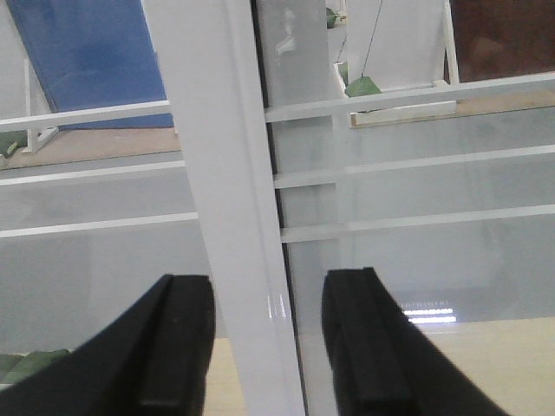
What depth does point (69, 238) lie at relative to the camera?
479 mm

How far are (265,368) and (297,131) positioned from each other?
0.313 metres

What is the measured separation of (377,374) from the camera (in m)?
0.076

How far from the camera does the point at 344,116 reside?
386mm

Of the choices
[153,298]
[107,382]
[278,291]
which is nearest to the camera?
[107,382]

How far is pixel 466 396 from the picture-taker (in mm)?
71

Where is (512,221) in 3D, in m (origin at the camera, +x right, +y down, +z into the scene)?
(0.246, 0.032, 0.434)

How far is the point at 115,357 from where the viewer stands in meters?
0.078

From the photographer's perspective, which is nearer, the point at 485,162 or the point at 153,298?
the point at 153,298

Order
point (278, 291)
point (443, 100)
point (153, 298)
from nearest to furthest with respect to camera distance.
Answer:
point (153, 298) < point (443, 100) < point (278, 291)

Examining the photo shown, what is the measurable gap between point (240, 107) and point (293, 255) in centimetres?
17.8

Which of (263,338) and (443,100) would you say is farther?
(263,338)

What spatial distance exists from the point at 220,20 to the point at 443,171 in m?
0.244

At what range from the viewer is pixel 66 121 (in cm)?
39.3

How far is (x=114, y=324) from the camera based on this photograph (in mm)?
91

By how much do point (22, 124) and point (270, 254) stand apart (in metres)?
0.262

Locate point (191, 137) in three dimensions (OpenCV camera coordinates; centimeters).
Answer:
(-6.4, -4.5, 36.8)

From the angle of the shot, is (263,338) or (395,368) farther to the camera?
(263,338)

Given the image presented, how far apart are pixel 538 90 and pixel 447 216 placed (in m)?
0.138

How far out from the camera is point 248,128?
0.369m

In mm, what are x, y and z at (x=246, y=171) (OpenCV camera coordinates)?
(-18, -17, 391)

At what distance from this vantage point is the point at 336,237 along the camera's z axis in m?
0.454

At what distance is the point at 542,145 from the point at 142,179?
0.374 m
